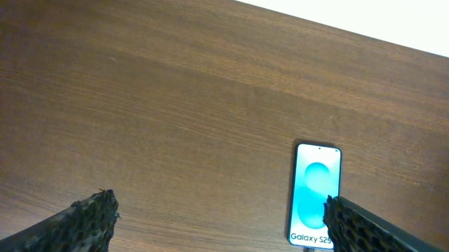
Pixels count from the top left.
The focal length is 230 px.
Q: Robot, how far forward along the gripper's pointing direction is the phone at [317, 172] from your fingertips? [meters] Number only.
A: 0.226
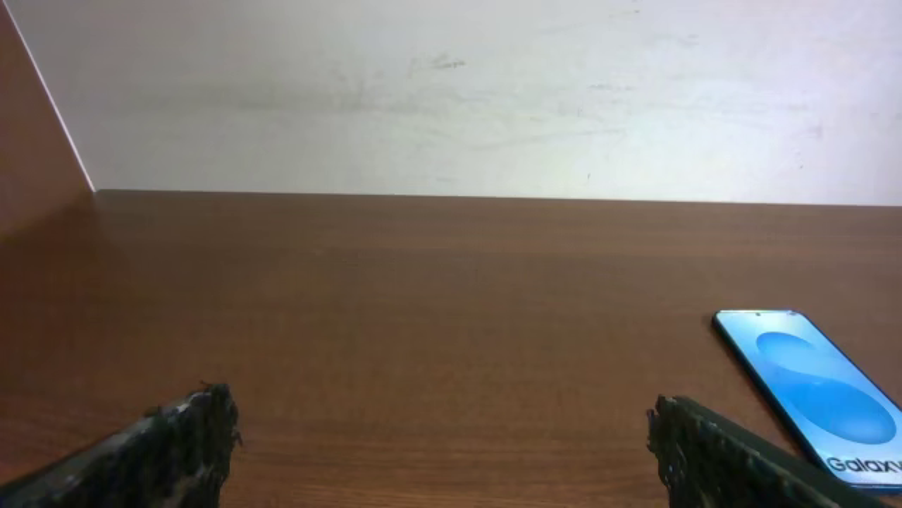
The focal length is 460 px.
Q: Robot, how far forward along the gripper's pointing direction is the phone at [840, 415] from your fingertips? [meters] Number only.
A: 0.148
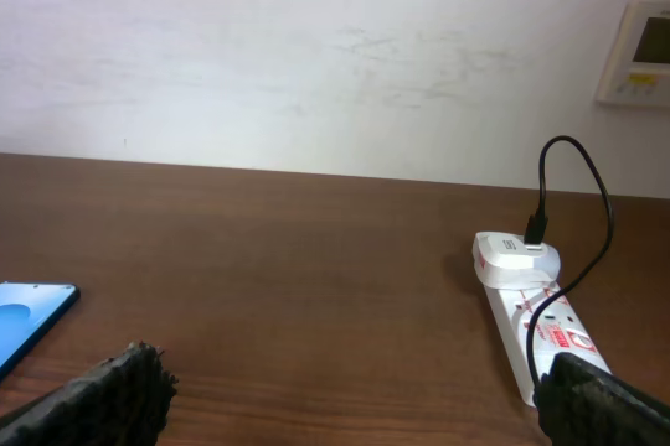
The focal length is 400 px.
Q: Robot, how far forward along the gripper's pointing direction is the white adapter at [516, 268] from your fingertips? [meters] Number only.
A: 0.228
